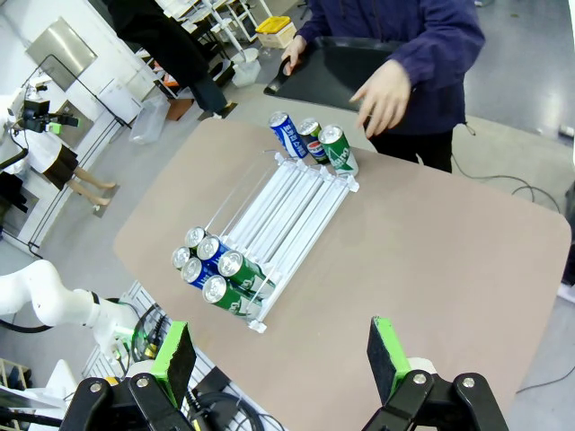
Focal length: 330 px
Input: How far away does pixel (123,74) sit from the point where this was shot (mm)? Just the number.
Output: 3565
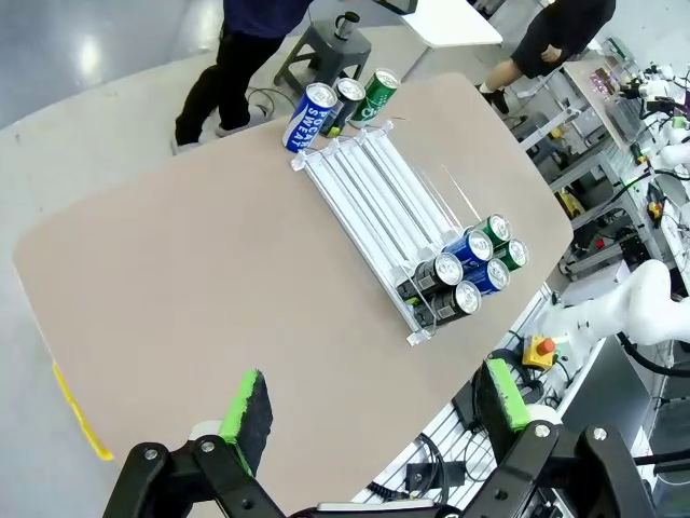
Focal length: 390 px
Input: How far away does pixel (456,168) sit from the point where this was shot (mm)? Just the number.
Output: 851
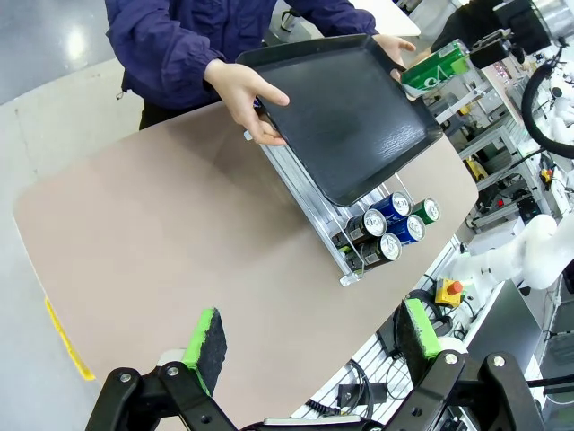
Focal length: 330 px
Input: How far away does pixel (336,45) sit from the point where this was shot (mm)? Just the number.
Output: 593
